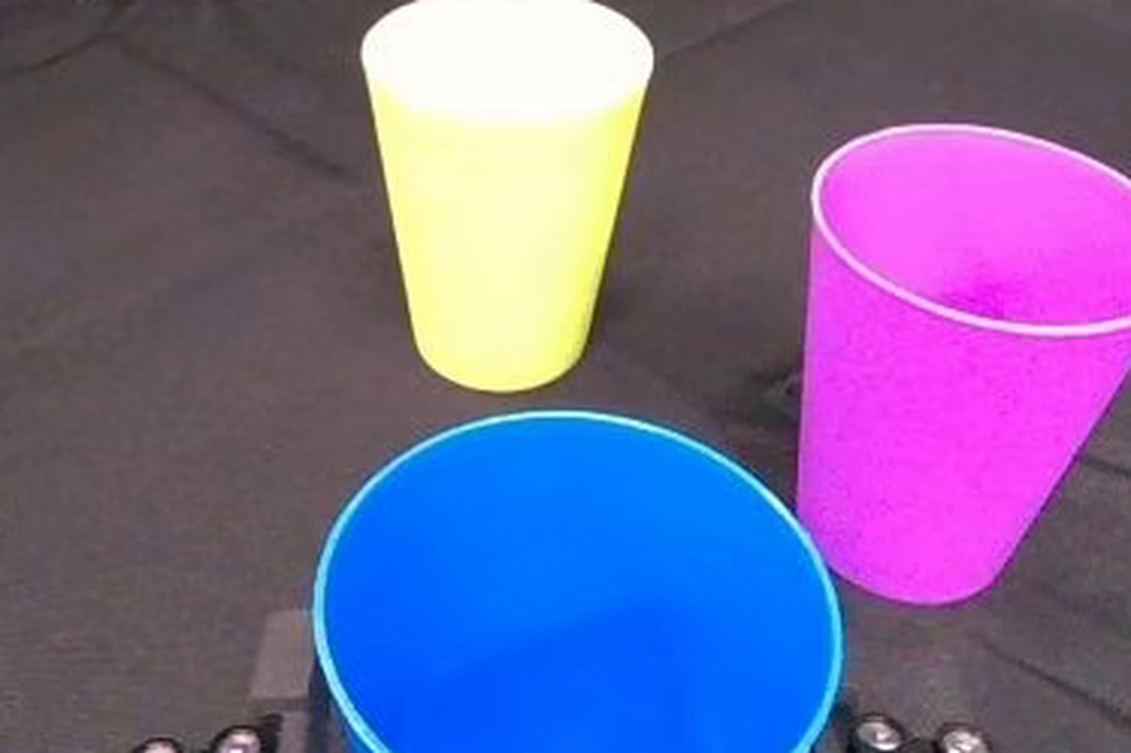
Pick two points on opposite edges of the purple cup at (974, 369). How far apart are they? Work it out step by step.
Physical size ≈ 5.6 cm
Edges: (812, 264), (1083, 440)
Size in pixels = sqrt((1083 - 812)^2 + (440 - 264)^2) = 323 px
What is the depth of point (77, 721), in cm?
22.0
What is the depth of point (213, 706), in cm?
22.2
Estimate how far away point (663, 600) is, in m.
0.176
